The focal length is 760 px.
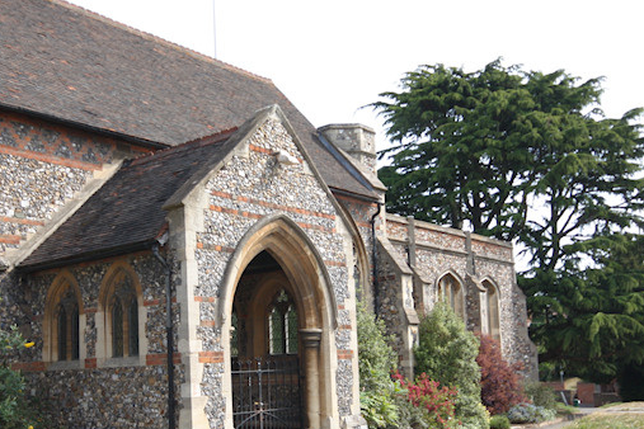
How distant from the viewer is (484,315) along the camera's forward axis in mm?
25748

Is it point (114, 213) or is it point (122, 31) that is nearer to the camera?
point (114, 213)

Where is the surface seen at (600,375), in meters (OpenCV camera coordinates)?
(13.80, 8.02, 38.52)

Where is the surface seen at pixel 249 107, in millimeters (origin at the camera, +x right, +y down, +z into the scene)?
(-1995, -2940, 20820)

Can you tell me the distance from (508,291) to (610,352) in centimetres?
530

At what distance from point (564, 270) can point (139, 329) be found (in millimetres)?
24932

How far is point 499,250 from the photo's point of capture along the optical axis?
28570mm

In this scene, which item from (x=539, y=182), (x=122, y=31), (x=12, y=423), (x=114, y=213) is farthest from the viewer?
(x=539, y=182)

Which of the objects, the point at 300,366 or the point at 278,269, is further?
the point at 278,269

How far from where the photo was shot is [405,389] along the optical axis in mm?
17020

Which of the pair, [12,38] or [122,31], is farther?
[122,31]

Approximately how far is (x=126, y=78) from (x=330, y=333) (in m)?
8.18

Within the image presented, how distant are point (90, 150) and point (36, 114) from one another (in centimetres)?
147

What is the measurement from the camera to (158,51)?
2048 centimetres

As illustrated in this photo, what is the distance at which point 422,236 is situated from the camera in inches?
943

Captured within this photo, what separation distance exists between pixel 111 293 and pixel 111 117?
4647mm

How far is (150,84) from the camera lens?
18096mm

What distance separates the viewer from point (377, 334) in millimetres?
16947

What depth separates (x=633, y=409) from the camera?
17.3 meters

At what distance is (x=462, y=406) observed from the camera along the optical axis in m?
18.9

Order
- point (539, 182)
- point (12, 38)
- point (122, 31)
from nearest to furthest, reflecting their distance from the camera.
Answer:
1. point (12, 38)
2. point (122, 31)
3. point (539, 182)

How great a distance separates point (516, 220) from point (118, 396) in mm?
25736

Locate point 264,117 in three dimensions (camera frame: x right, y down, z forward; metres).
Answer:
(-0.97, -1.63, 12.80)
